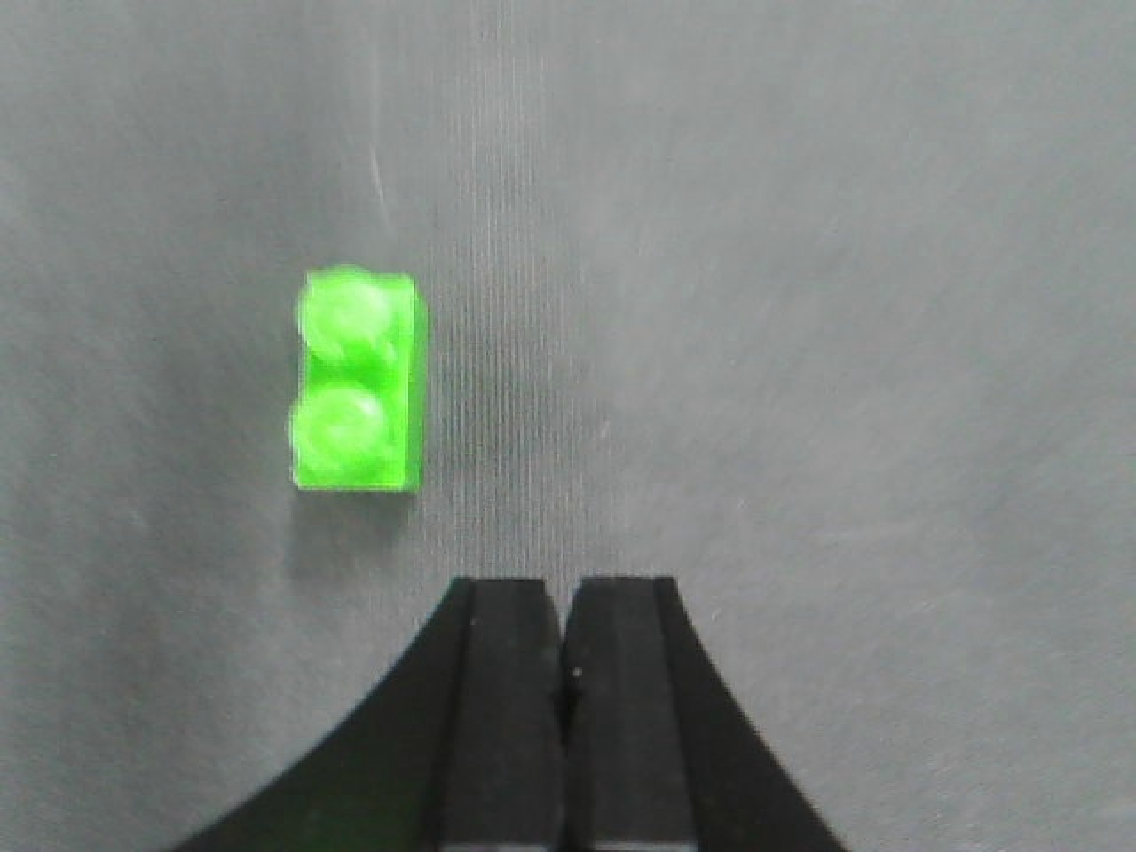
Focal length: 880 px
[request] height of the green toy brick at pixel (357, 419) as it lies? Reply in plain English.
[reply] Its top is 50 mm up.
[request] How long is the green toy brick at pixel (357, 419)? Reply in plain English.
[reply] I'd say 62 mm.
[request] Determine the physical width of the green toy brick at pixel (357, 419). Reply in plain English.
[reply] I'd estimate 39 mm.
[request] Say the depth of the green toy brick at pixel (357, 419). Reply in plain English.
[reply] I'd say 240 mm.
